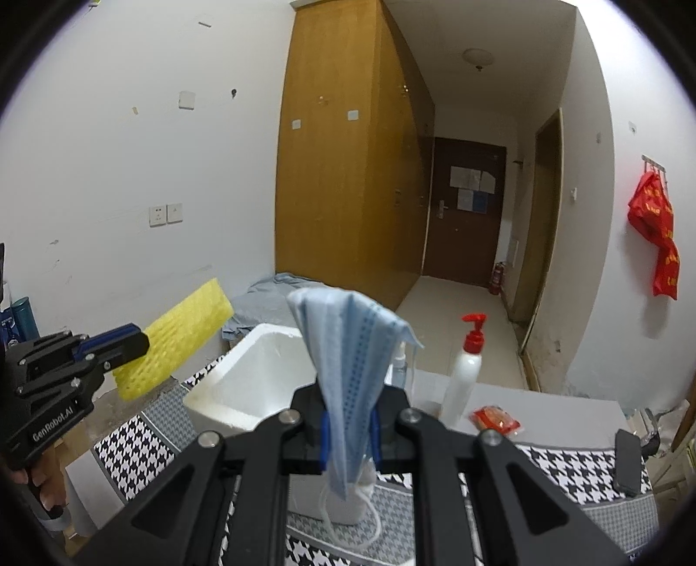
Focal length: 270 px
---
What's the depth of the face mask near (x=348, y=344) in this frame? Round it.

0.1m

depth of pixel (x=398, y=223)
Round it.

2.1m

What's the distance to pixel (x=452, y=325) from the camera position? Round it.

2.4m

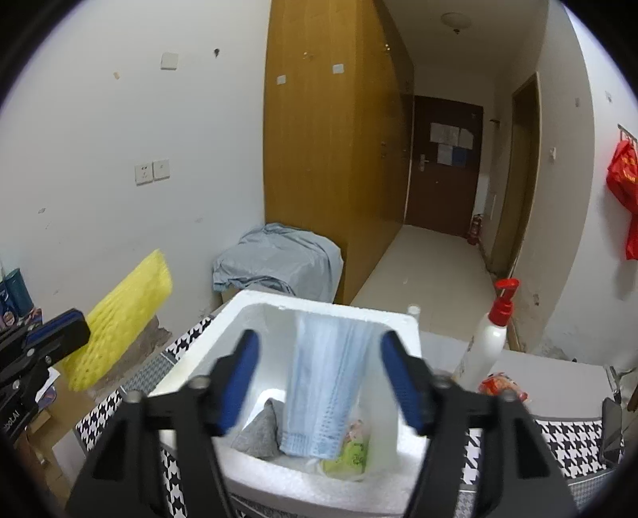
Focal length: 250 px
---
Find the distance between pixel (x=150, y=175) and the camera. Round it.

0.8m

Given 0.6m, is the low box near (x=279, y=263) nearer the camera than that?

No

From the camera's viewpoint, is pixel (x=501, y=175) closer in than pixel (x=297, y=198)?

No

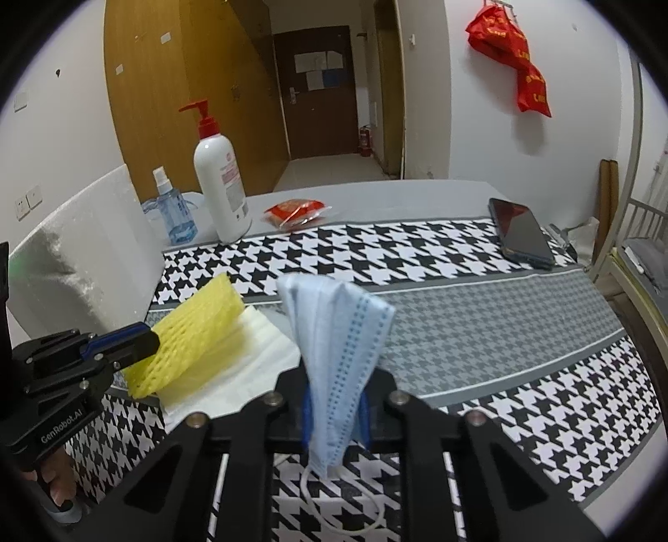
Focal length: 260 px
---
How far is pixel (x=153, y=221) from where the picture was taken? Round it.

0.5m

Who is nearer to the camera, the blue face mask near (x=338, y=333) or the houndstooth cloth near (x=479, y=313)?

The blue face mask

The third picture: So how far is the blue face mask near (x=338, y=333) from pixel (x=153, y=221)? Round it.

0.6m

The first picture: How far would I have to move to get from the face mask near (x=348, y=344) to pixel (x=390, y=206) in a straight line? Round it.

1.8m

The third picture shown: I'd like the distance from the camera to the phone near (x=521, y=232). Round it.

0.3m

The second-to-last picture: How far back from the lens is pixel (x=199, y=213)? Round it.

1.1m

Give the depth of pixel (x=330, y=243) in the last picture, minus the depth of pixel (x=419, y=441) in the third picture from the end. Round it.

0.2m

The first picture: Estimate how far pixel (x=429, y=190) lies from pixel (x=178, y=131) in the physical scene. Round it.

3.3m

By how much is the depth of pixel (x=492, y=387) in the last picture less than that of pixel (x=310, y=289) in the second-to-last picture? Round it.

1.1m

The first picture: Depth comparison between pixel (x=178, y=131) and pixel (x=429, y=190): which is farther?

Pixel (x=429, y=190)

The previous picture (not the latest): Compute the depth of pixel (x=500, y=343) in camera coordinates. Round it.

0.2m

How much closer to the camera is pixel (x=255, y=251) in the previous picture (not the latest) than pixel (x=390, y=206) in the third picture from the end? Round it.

0.5m

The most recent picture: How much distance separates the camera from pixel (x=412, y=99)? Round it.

1.4m

